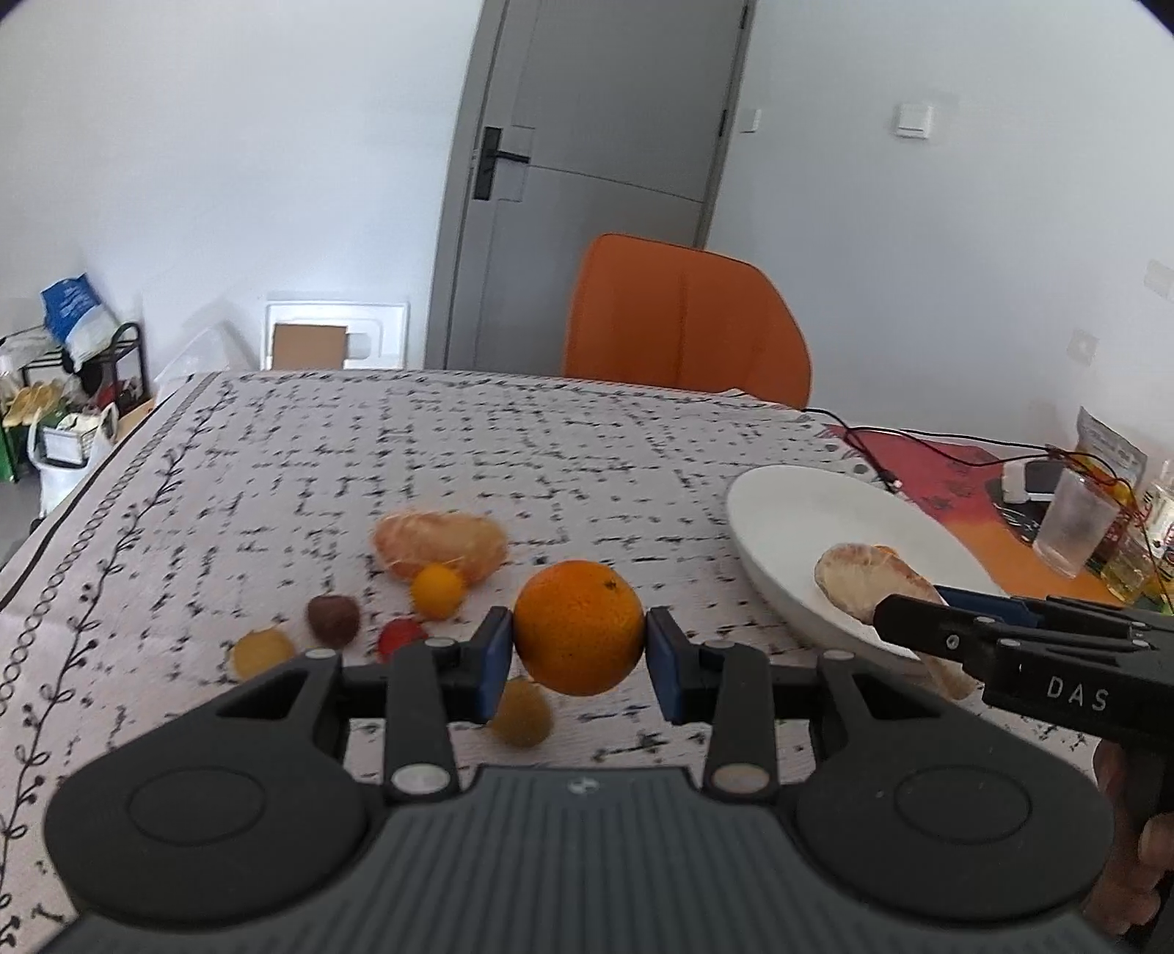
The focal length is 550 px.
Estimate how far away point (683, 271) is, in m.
0.862
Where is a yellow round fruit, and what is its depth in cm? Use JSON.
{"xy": [261, 652], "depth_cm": 17.9}
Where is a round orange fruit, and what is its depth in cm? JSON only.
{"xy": [578, 628], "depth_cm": 13.6}
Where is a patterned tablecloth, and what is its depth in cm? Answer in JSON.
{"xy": [294, 470], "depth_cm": 32.3}
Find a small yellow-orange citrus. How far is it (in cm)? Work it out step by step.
Position in the image: (437, 591)
Edge pixels: (414, 579), (459, 605)
Apparent size = sqrt((459 - 414)**2 + (605 - 579)**2) = 52 px
Actual size ~ 2.4 cm
Distance = focal length * actual size / apparent size = 550 * 2.4 / 52 = 25.4 cm
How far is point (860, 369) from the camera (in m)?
1.124
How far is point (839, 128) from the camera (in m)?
1.070
